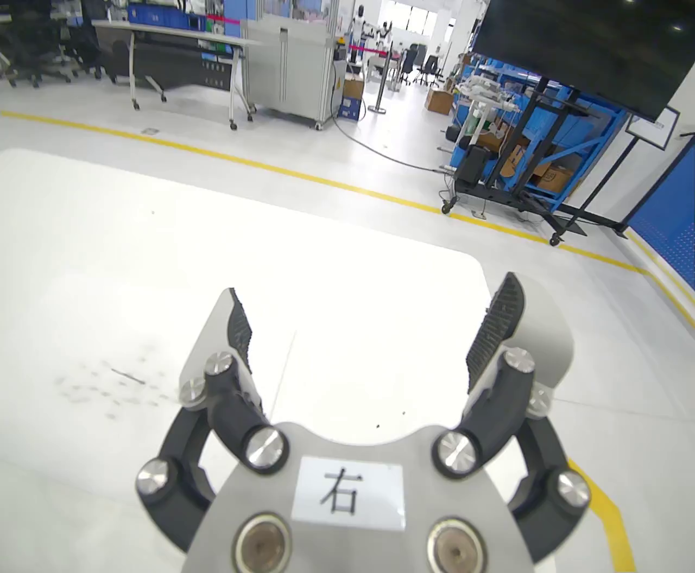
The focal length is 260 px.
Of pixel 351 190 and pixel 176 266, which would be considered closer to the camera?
pixel 176 266

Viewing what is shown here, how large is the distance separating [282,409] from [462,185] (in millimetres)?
2384

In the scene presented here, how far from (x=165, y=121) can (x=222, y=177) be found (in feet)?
3.814

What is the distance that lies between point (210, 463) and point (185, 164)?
2215 mm

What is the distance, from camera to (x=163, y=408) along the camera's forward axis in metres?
0.225

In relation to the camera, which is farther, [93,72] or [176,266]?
[93,72]

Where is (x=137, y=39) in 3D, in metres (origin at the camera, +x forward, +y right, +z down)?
(2.130, -2.051, -2.193)

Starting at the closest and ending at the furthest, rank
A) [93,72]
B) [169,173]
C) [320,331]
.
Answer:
[320,331], [169,173], [93,72]

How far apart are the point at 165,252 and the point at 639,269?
350.5 centimetres

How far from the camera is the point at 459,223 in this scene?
215.2 cm

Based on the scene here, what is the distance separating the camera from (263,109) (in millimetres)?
3061

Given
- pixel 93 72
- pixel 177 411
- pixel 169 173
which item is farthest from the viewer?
pixel 93 72

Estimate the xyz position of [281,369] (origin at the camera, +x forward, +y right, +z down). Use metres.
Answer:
(0.281, -0.079, 0.107)

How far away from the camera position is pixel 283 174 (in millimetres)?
2052

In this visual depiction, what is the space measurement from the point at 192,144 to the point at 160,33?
4.008ft

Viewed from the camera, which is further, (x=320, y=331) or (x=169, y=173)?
(x=169, y=173)

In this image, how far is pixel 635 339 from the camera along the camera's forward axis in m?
1.613

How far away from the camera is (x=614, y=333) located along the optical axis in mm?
1603

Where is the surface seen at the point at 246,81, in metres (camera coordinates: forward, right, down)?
(2.687, -1.169, -2.075)

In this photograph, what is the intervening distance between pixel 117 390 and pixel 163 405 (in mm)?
48

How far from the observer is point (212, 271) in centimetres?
34.8

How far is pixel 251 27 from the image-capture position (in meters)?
2.358

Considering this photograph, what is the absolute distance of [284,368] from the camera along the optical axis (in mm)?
283
